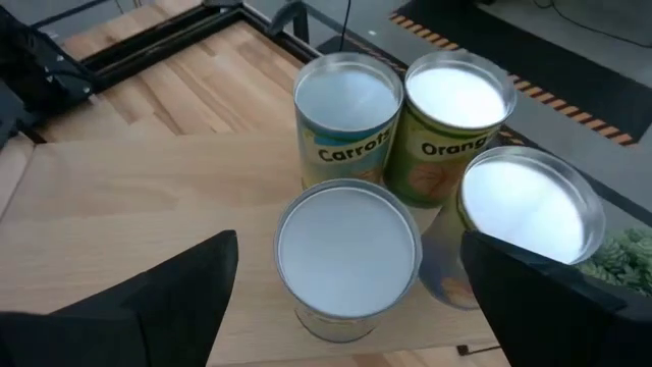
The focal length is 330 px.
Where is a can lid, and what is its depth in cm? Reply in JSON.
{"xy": [533, 205], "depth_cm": 17.1}
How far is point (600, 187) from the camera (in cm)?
141.8
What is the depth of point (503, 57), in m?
1.87
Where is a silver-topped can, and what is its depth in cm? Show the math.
Pixel: (347, 86)
Opposite edges: (297, 122), (397, 115)
Apparent size = √((397 - 297)² + (122 - 115)²) = 100 px
Physical size ≈ 6.2 cm
Distance from the camera = focal length · physical size / apparent size = 330 · 6.2 / 100 = 20.5 cm
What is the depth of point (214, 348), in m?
0.22
